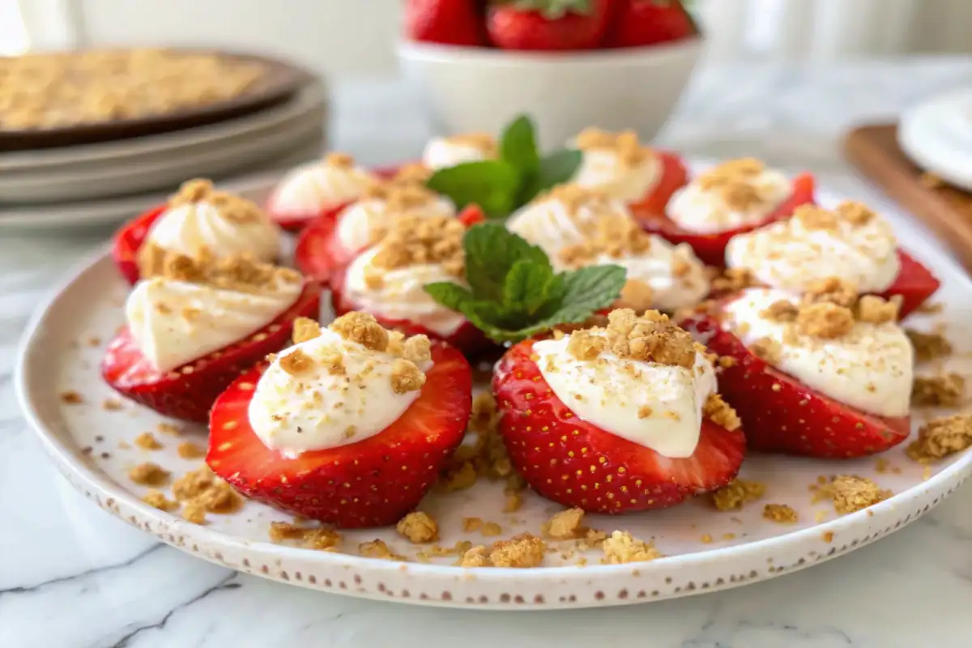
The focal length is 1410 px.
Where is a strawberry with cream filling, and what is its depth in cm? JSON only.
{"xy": [344, 424], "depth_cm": 26.8}
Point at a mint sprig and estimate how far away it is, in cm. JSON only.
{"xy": [522, 287], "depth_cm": 30.9}
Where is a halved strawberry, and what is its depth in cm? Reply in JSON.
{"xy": [354, 466], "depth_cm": 26.7}
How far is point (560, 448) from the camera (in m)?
0.274
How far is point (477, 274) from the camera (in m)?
0.323
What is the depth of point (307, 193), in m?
0.389
